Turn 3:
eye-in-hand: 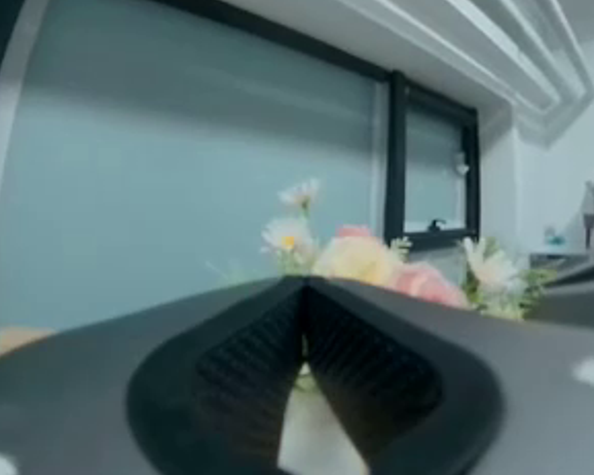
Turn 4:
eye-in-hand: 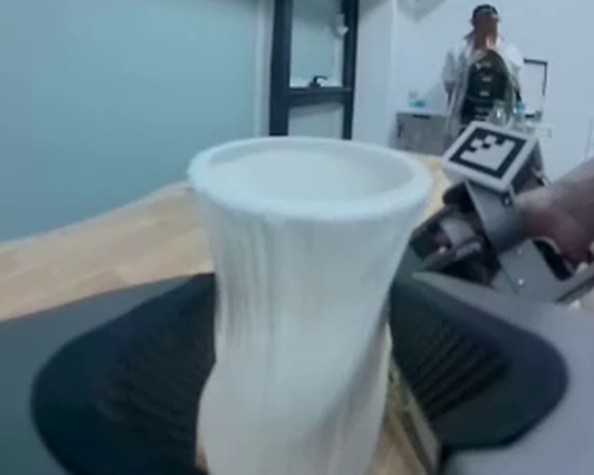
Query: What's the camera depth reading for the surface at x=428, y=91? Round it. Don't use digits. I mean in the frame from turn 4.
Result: Two hundred sixty centimetres.
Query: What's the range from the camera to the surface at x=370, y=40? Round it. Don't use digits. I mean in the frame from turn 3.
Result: One hundred thirteen centimetres.
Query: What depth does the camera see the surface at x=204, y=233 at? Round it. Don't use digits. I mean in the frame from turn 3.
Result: One hundred eleven centimetres.
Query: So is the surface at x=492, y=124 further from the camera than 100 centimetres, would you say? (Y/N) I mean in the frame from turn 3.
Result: Y.
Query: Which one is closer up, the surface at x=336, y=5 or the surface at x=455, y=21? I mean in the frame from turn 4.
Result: The surface at x=336, y=5.
